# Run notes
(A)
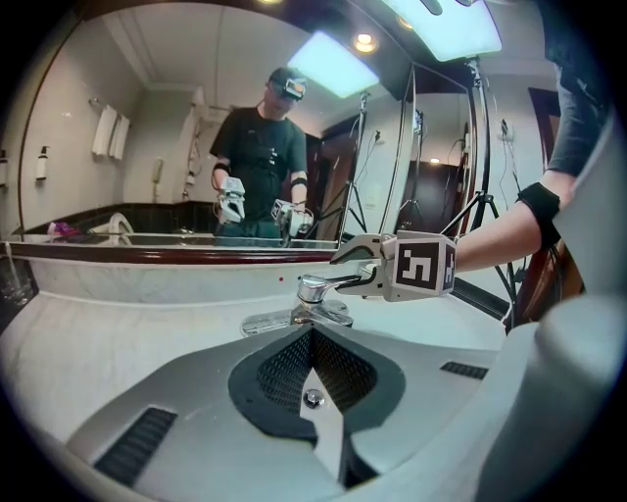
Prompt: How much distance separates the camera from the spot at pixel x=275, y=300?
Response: About 36.2 centimeters

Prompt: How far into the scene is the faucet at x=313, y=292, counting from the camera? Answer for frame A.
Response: About 27.7 centimeters

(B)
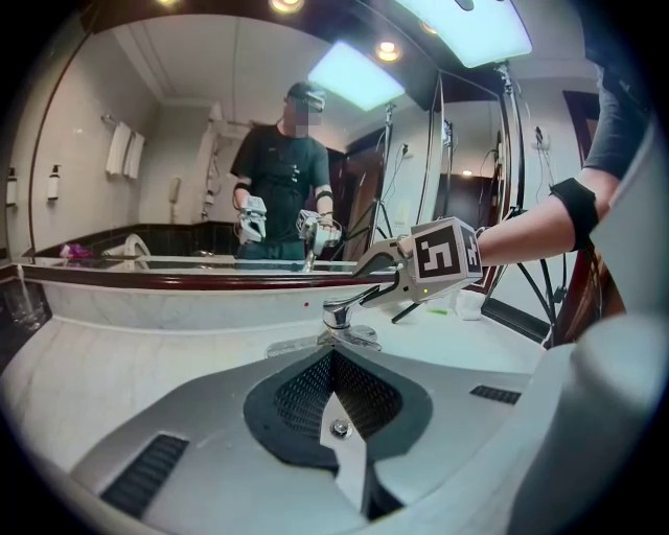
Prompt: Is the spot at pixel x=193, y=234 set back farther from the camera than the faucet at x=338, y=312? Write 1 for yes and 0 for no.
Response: 1

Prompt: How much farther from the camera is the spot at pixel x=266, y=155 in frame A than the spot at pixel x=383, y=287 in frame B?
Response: 24.5 centimeters

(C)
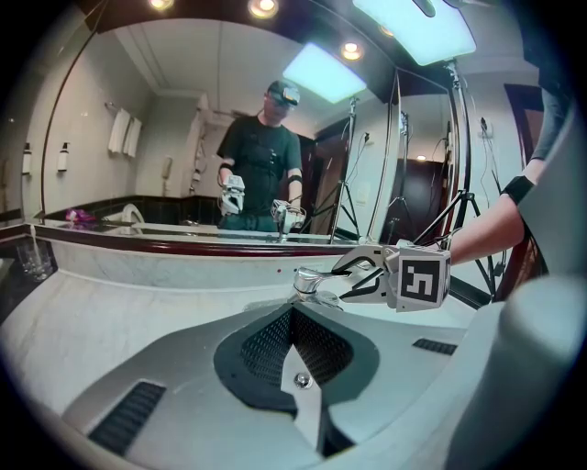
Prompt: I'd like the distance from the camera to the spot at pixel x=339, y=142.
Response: About 150.3 centimeters

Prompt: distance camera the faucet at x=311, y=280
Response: About 28.6 centimeters

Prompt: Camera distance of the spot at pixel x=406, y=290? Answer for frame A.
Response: About 15.5 centimeters

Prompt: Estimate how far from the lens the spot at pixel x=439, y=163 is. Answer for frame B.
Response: About 75.0 centimeters

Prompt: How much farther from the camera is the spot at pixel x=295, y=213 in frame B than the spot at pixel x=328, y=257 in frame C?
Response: 41.3 centimeters

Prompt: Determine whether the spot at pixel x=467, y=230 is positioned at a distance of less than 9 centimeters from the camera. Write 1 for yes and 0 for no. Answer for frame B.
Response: 0

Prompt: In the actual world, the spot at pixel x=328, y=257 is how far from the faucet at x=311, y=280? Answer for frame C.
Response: About 18.6 centimeters

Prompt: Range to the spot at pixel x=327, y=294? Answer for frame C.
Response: About 39.8 centimeters

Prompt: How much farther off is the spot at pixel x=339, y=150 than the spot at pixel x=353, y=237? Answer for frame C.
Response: About 52.2 centimeters

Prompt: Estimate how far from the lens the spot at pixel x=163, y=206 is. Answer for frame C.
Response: About 125.4 centimeters

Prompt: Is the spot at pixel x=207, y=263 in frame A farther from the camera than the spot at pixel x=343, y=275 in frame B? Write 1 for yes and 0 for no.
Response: 0

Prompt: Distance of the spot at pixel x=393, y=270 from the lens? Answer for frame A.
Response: About 18.7 centimeters

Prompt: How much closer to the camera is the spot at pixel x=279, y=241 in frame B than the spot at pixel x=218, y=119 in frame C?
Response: 64.2 centimeters

